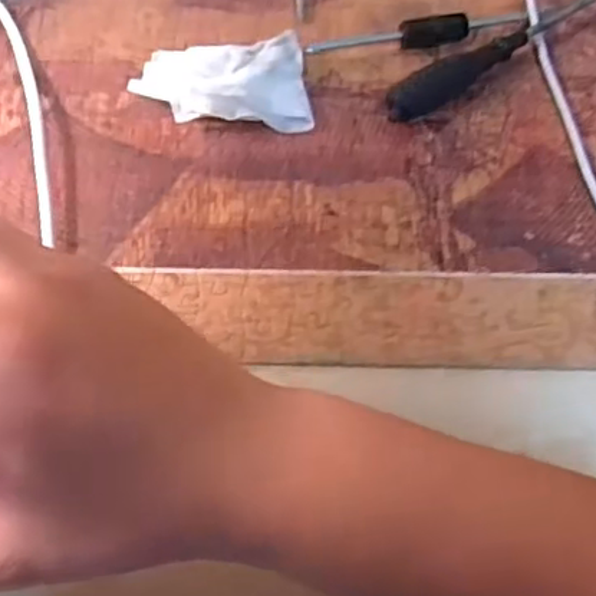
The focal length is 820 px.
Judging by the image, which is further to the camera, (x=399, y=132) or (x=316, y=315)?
(x=399, y=132)

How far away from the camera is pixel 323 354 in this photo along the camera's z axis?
0.331m

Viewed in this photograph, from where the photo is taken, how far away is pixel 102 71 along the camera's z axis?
1.287ft

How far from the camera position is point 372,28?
0.400m

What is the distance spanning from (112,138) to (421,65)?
148 mm

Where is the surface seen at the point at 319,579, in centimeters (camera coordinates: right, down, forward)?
(0.6, 7.2, 21.0)

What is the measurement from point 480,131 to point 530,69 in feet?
0.139

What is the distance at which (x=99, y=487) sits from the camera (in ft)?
0.632

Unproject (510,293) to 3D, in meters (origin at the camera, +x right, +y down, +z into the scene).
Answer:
(0.088, -0.002, 0.340)

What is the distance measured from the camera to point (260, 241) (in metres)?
0.352

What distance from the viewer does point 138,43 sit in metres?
0.399

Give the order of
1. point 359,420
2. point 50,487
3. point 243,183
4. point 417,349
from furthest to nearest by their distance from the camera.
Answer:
point 243,183
point 417,349
point 359,420
point 50,487

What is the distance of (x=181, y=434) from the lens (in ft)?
0.653

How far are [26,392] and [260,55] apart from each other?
241 millimetres

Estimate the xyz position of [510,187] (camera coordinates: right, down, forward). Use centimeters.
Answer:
(9.3, -4.8, 36.3)

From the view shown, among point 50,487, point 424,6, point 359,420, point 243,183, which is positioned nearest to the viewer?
point 50,487

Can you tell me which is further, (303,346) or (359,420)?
(303,346)

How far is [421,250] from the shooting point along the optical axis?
1.149ft

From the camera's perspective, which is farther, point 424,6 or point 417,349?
point 424,6

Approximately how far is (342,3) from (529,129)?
112 millimetres

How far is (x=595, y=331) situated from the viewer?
0.333 meters

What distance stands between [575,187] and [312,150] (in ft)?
0.382

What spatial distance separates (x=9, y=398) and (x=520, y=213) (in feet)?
0.803
